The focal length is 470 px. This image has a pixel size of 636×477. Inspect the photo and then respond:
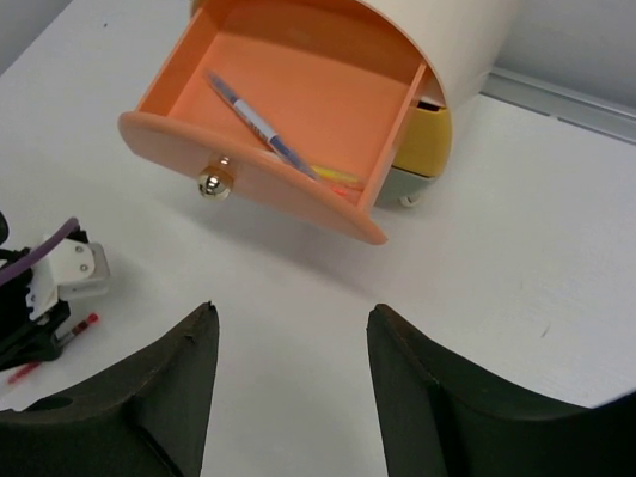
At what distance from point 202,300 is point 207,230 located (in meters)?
0.082

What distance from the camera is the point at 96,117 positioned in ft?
2.067

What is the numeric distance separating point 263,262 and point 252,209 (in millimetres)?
66

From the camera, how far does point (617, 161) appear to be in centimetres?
46.7

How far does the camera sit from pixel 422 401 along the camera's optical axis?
8.4 cm

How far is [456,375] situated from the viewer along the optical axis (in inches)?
3.44

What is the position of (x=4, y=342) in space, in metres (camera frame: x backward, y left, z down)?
(-0.388, 0.269, 0.089)

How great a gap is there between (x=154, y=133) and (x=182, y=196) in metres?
0.256

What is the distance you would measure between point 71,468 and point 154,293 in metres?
0.474

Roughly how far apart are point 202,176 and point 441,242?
0.261 metres

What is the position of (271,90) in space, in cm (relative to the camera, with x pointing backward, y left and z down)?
(-35.0, 3.4, -11.0)

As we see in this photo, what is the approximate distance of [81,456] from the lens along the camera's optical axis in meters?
0.052

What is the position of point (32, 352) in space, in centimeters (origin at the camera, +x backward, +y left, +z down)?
(-44.7, 28.0, 11.2)

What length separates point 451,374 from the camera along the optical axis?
8.8 cm

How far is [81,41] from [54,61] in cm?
5.2

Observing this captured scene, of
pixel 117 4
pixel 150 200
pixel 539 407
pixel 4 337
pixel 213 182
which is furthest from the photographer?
pixel 117 4

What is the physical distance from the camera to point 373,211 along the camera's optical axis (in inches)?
19.39

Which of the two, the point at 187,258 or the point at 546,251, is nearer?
the point at 546,251

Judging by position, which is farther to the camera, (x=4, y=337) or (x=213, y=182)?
(x=4, y=337)

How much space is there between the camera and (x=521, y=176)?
479 mm

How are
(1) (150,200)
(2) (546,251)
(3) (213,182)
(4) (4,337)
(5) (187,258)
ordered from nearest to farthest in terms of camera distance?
(3) (213,182) < (4) (4,337) < (2) (546,251) < (5) (187,258) < (1) (150,200)

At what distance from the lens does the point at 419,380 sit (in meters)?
0.087

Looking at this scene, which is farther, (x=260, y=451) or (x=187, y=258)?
(x=187, y=258)
